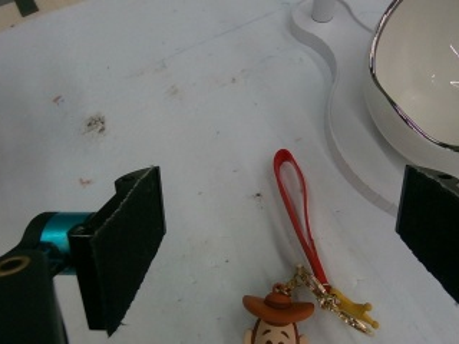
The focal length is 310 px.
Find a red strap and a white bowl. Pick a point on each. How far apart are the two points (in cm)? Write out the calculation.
Red strap: at (283, 156), depth ≈ 23.4 cm
White bowl: at (458, 85), depth ≈ 23.2 cm
Difference in the image plane ≈ 14.2 cm
Depth difference = 23.4 − 23.2 = 0.2 cm
Straight-line distance = √(difference in the image plane² + depth difference²) = √(14.2² + 0.2²) = 14.2 cm
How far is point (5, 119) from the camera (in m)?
0.28
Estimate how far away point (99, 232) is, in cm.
6.4
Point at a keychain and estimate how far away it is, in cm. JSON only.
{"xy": [278, 311], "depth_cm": 16.8}
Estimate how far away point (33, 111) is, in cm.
28.3
